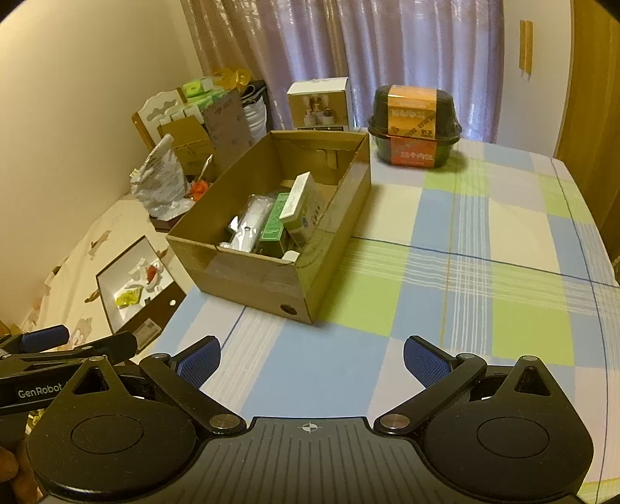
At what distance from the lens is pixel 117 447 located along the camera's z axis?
4.0 cm

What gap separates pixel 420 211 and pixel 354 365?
32.4 cm

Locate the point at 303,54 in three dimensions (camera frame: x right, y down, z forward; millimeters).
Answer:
(-37, -1206, 1314)

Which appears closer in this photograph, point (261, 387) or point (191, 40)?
point (261, 387)

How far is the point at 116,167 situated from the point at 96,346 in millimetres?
1717

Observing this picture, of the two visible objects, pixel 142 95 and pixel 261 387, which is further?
pixel 142 95

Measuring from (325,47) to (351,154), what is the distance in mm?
1190

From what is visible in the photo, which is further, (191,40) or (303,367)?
(191,40)

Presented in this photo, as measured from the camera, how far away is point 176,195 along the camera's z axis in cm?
113.6

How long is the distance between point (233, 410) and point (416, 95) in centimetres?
63.9

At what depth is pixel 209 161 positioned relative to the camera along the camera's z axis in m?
1.181

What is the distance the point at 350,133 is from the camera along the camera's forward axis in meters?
0.498

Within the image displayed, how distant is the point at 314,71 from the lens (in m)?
1.379

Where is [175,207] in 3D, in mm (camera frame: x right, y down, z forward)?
(-546, -247, 1070)

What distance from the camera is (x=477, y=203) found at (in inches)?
19.96

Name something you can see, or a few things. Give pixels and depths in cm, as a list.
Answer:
- checked tablecloth (484, 248): 43.6 cm
- white carton (300, 193): 43.4 cm

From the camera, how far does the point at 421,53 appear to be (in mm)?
1132

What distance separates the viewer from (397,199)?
0.552 meters
